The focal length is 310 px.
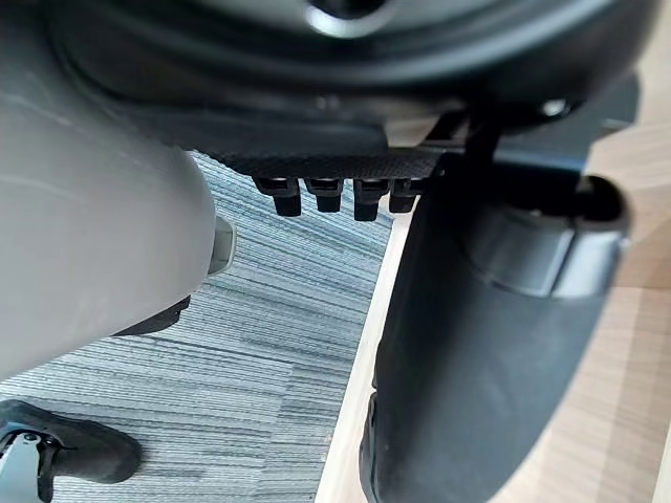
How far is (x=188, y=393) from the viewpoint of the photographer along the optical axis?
1.535 ft

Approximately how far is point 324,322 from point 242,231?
0.695 feet

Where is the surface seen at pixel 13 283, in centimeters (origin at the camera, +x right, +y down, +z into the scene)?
(-7.0, 0.4, 6.3)

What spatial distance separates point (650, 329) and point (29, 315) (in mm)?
441

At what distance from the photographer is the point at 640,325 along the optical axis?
0.31m

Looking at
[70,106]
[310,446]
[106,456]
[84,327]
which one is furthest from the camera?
[310,446]

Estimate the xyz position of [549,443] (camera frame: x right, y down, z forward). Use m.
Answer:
(0.219, 0.194, 0.337)

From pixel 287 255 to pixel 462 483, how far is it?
1.619 ft

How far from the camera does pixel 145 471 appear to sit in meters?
0.45

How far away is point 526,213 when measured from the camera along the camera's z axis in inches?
1.60

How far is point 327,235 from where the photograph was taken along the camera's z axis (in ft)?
1.84

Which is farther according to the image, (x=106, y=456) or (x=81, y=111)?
(x=106, y=456)

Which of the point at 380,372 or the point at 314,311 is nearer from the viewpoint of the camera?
the point at 380,372

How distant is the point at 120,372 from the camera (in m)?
0.43

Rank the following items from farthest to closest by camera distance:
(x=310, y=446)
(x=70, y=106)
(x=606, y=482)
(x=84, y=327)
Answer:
(x=310, y=446) > (x=606, y=482) > (x=84, y=327) > (x=70, y=106)

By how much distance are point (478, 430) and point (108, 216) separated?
0.323ft

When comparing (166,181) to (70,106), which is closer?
(70,106)

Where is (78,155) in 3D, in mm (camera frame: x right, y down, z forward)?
(-60, -24, 68)

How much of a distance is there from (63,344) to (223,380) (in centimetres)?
44.9

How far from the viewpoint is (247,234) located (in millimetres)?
502

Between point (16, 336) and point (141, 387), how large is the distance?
18.11 inches

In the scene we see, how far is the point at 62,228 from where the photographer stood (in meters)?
0.07

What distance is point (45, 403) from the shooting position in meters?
0.39
